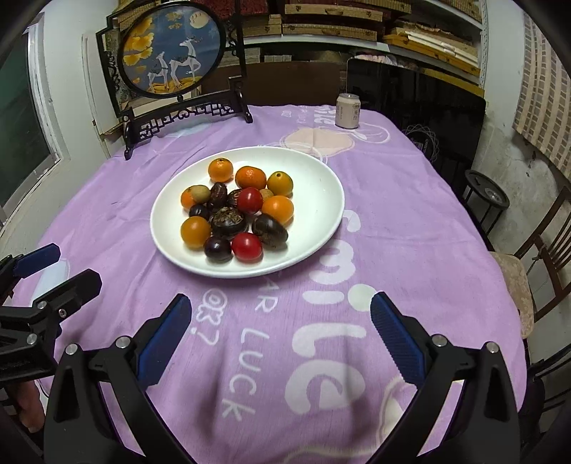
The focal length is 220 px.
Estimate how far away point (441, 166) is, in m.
1.103
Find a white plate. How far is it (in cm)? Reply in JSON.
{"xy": [323, 186], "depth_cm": 29.9}
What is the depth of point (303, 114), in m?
0.590
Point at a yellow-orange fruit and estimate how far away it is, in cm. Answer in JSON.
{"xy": [195, 231], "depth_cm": 22.7}
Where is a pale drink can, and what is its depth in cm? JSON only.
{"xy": [348, 111], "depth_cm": 47.8}
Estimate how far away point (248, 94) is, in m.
1.091
